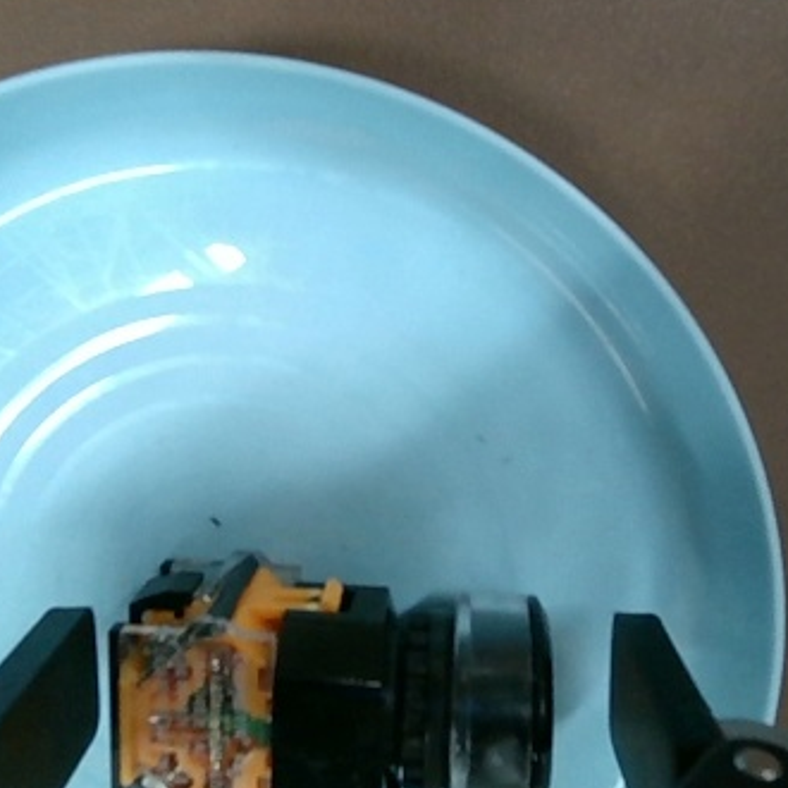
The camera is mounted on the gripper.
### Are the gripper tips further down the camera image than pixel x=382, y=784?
No.

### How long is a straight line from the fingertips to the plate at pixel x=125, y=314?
2.9 inches in a straight line.

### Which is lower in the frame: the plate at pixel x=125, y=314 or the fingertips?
In the frame, the fingertips appear lower than the plate at pixel x=125, y=314.

